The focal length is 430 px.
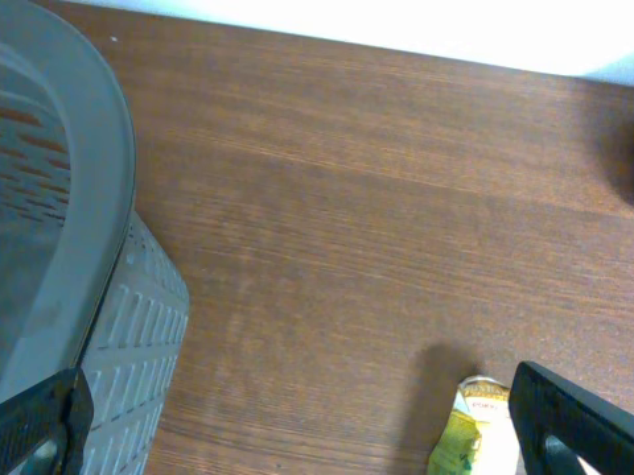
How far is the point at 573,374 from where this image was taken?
0.383 metres

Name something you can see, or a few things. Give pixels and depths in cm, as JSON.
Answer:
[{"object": "basket", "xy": [106, 157], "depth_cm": 13.2}]

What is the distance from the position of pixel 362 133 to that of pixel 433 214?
10.9 cm

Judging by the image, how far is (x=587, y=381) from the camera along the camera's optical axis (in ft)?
1.252

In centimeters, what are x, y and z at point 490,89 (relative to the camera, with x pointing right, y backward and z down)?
(18.3, -45.7, -15.7)

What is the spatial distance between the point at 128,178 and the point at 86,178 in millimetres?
13

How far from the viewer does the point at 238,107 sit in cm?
44.6

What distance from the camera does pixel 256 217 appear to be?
41.5cm

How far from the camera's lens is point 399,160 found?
0.434 metres

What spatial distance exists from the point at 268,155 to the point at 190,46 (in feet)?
0.519

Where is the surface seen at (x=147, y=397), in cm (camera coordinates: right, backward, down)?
(-11.7, -29.1, 11.1)

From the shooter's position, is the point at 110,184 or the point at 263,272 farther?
the point at 263,272

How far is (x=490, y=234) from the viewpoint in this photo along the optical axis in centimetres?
41.6

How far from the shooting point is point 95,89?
0.452 feet

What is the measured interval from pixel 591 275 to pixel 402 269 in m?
0.178

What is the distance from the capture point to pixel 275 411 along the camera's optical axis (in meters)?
0.369

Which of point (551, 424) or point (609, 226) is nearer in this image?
point (551, 424)

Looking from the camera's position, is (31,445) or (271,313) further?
(271,313)
